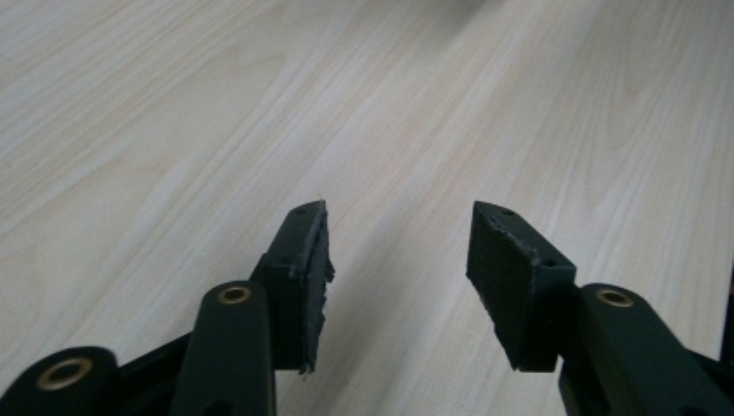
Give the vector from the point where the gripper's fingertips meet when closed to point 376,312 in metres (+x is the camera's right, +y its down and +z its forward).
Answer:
(-0.006, 0.034, 0.033)

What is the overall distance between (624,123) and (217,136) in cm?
20.8

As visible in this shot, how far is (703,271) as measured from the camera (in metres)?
0.17

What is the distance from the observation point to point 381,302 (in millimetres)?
147

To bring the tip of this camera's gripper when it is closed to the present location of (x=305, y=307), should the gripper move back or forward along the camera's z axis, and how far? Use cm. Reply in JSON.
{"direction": "back", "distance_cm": 3.8}

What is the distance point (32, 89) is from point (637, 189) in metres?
0.29

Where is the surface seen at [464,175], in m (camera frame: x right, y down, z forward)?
(0.046, -0.015, 0.175)

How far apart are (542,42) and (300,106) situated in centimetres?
14.8

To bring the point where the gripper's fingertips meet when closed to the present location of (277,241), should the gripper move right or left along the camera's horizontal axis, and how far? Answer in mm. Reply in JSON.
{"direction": "left", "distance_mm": 30}

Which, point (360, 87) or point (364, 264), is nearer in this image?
point (364, 264)

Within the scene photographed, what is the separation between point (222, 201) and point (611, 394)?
142 mm

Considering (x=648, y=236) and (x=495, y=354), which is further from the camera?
(x=648, y=236)

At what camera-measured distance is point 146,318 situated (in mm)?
135

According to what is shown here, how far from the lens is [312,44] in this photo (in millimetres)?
196

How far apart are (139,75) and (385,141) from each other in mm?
120

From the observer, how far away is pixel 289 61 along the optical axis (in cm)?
18.9

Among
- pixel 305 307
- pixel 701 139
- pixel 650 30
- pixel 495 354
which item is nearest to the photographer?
pixel 305 307

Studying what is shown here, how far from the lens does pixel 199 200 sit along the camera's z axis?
15.5 cm

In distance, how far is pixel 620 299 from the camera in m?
0.07

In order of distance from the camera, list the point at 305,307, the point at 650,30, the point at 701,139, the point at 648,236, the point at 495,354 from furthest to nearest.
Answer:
the point at 650,30, the point at 701,139, the point at 648,236, the point at 495,354, the point at 305,307

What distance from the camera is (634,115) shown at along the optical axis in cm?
20.4

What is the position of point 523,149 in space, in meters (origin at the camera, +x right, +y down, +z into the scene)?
(0.078, -0.028, 0.185)

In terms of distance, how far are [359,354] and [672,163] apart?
0.19 meters

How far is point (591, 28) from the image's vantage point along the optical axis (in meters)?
0.23

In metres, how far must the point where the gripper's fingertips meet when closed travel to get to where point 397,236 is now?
0.05

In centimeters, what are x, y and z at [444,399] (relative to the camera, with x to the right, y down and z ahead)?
(2.9, 7.0, 13.5)

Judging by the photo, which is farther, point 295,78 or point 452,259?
point 295,78
